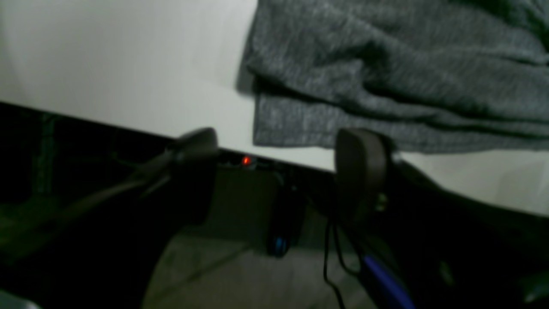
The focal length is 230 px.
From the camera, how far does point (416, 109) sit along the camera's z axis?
0.175 meters

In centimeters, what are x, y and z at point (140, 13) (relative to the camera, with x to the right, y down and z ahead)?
(-7.4, -7.6, 12.3)

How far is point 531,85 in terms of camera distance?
0.603 ft

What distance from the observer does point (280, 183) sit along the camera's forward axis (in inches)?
32.84

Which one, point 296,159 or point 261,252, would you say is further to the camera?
point 261,252

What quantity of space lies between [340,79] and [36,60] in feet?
0.557

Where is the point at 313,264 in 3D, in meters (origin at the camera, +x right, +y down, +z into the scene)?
(0.138, 0.432, 0.937)

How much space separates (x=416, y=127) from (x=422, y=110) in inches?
0.53

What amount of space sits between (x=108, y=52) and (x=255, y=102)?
83 millimetres

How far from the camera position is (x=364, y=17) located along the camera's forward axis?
153 mm

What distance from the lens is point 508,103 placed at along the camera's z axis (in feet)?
0.597

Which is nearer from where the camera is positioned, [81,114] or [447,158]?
[81,114]

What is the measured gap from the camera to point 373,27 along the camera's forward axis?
14.1 cm

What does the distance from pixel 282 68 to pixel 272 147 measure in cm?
5.1

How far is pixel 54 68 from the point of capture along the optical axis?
0.395ft

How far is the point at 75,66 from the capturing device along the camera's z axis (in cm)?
12.2

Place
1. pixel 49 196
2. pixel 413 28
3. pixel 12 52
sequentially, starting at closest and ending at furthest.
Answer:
pixel 12 52 < pixel 413 28 < pixel 49 196

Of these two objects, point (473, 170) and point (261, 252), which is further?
point (261, 252)

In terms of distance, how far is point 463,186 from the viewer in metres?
0.204

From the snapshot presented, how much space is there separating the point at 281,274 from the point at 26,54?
3.158ft

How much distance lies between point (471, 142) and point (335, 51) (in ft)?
0.483

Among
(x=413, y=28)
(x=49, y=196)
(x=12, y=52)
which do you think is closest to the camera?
(x=12, y=52)

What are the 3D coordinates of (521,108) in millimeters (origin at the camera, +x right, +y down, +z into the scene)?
(195, -39, 184)
